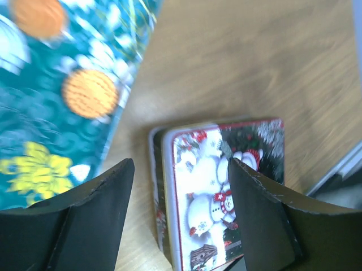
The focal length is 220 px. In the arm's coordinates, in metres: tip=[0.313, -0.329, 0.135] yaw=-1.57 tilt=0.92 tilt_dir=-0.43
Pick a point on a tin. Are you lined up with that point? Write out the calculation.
Tin: pixel (223, 186)
Spot straight below the gripper: (130, 142)
Error right in the image ≈ 0.087 m
Error up in the image ≈ -0.050 m
Image right, in the arm's axes = (cos(yaw), sin(yaw)) = (cos(-1.57), sin(-1.57)) = (0.001, -1.000)
Image up, in the arm's axes = (-sin(yaw), cos(yaw)) = (1.000, 0.001)
Move = error right * image right + error up * image up = 0.087 * (0.001, -1.000) + (-0.050) * (1.000, 0.001) = (-0.050, -0.087) m
Target = tip + move = (0.313, -0.329) + (-0.050, -0.087) = (0.263, -0.416) m
Distance to move = sqrt((-0.050)^2 + (-0.087)^2) = 0.100 m
Lined up (within 0.02 m)? 0.100 >= 0.02, so no
